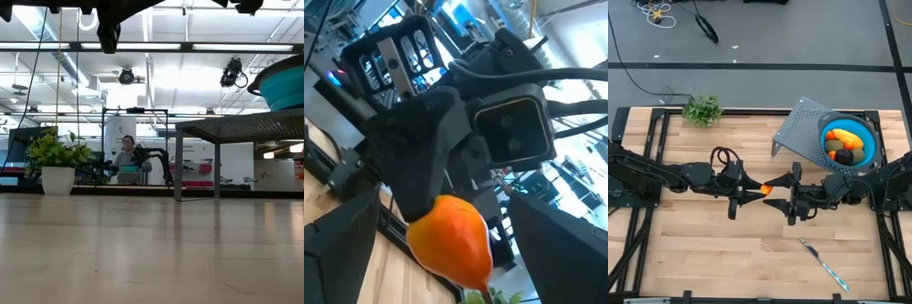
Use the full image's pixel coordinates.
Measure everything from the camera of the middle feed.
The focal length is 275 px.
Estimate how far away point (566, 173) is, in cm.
493.6
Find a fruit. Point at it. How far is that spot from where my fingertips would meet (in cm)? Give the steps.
Where the fingertips would meet: at (451, 200), depth: about 10.9 cm
Fruit: at (451, 238), depth: about 9.9 cm
Ahead = object depth - fingertip depth = 9.9 - 10.9 = -1.0 cm
Right of the fingertips: about -0.1 cm
Down from the fingertips: about 1.2 cm
Straight-line distance = sqrt(ahead^2 + right^2 + down^2) = sqrt((-1.0)^2 + (-0.1)^2 + 1.2^2) = 1.6 cm
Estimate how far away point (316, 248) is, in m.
0.06
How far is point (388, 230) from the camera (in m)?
0.62
